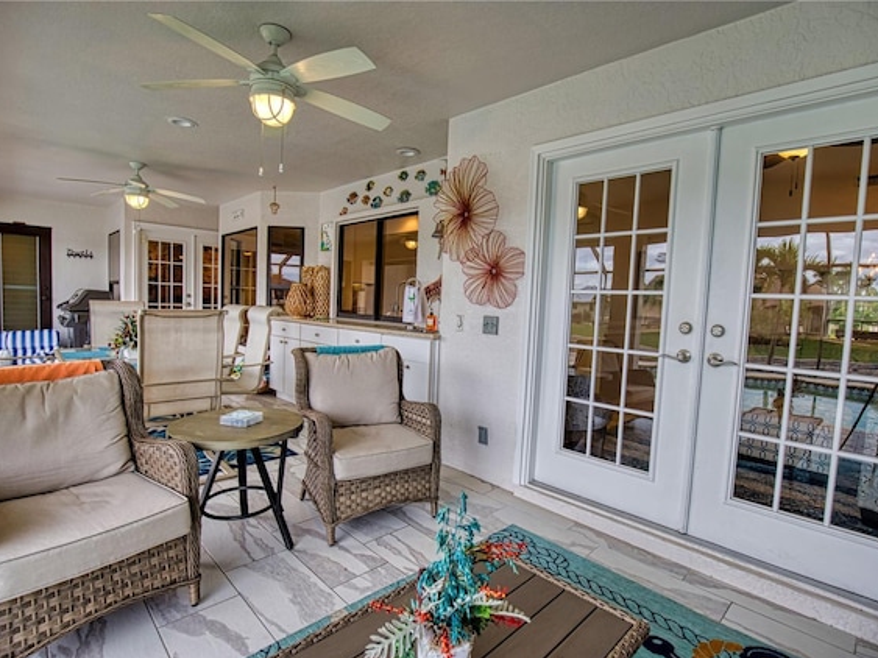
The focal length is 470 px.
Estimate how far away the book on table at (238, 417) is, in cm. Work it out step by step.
Edge pixels: (219, 418), (263, 418)
Actual size ≈ 22.4 cm
Apparent size = 263 - 219 = 44 px
Depth = focal length · actual size / apparent size = 470 · 22.4 / 44 = 239.3 cm
